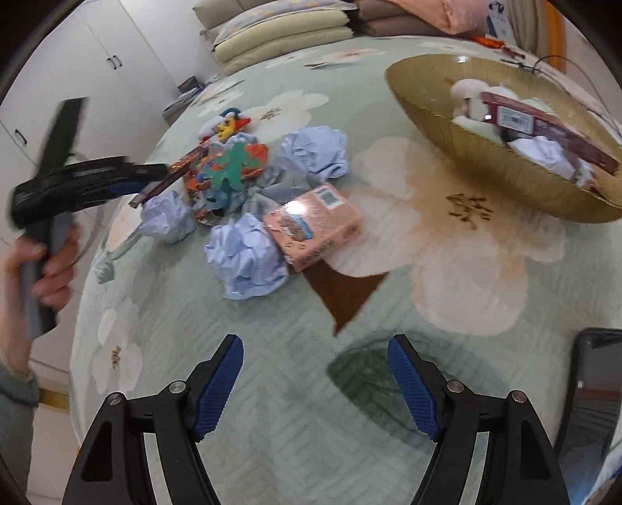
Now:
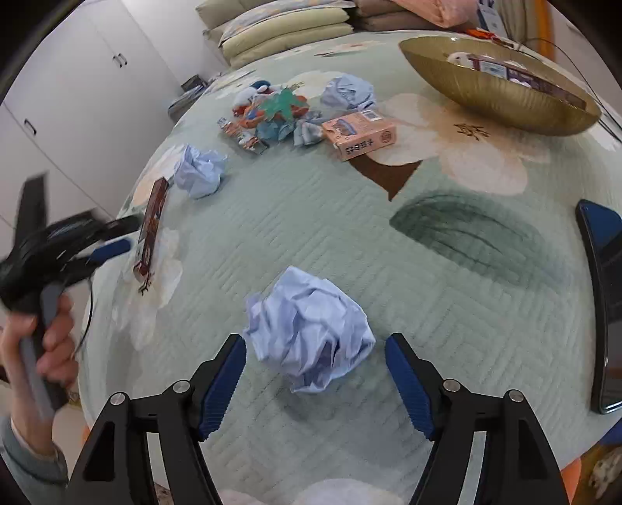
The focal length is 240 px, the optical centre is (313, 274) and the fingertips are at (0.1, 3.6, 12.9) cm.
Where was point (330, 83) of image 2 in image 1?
[285, 140]
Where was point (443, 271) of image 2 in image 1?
[370, 441]
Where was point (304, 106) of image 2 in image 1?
[258, 168]
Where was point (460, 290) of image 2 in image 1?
[382, 461]
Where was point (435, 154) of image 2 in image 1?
[409, 260]
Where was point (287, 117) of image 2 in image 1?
[236, 186]
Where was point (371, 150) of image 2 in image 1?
[328, 252]
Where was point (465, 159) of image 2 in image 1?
[446, 272]
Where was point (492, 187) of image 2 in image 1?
[471, 323]
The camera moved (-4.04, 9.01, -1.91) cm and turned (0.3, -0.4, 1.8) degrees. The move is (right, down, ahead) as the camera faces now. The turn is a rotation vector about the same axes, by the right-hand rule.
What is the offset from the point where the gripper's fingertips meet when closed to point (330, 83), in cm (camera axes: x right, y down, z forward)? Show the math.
In image 1: (285, 140)
Lens distortion: too large to triangulate
Depth ≈ 18.3 cm
Right of the camera ≈ 1.7 cm
Down from the camera ≈ -19.2 cm
Offset = (right, down, depth) - fingertips = (1.7, -19.2, 18.3) - (0.1, 3.6, 12.9) = (1.6, -22.8, 5.4) cm
Between the fingers? no
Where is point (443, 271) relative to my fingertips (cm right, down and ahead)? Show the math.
In image 1: (370, 441)
Lens distortion: too large to triangulate
Depth ≈ 12.3 cm
Right of the camera ≈ 7.4 cm
Down from the camera ≈ -0.2 cm
Offset = (right, down, depth) - fingertips = (7.4, -0.2, 12.3) - (0.1, 3.6, 12.9) = (7.3, -3.8, -0.6) cm
Between the fingers? no
